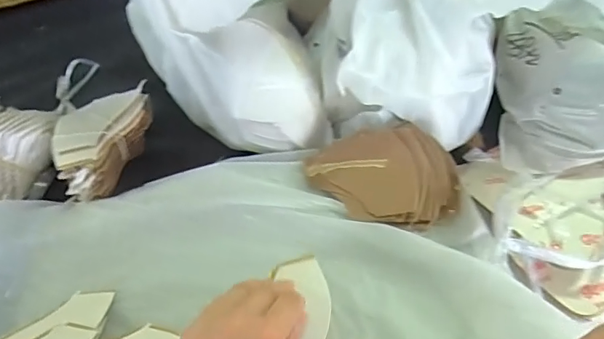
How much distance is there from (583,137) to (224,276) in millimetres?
337

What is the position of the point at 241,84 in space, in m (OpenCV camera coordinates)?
(-0.056, -0.079, 0.435)

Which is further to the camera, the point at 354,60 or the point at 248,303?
the point at 354,60

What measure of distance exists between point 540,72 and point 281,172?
0.260 metres

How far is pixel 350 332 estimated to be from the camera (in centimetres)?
35.8

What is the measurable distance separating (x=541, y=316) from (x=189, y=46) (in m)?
0.354

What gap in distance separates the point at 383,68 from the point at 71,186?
30.7 cm

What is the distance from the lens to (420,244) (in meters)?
0.382

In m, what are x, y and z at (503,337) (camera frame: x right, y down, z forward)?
(0.143, 0.119, 0.332)

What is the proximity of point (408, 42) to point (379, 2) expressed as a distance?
0.044 metres

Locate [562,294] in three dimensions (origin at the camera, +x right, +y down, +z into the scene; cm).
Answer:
(20.7, 10.0, 37.1)

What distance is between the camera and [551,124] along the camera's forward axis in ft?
1.383

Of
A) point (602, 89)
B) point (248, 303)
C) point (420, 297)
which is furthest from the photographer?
point (602, 89)

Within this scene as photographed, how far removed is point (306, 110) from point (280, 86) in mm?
35

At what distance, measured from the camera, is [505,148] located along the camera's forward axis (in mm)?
436

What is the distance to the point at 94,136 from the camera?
46.5 centimetres

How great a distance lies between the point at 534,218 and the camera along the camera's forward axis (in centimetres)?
39.3

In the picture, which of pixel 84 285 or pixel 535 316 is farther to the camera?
pixel 84 285

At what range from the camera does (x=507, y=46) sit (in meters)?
0.472

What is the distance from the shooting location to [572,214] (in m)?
0.392

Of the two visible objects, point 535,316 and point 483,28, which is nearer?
point 535,316

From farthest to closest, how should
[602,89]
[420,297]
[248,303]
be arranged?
[602,89] > [420,297] > [248,303]

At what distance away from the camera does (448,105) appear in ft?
1.367
